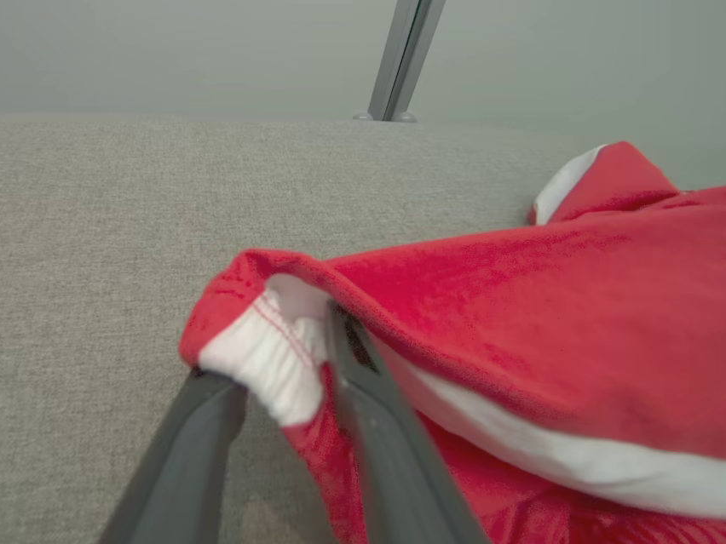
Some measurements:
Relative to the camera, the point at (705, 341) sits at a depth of 4.6 inches.
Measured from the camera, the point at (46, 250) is 6.3 inches away.
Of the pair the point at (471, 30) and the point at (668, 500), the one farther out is the point at (471, 30).
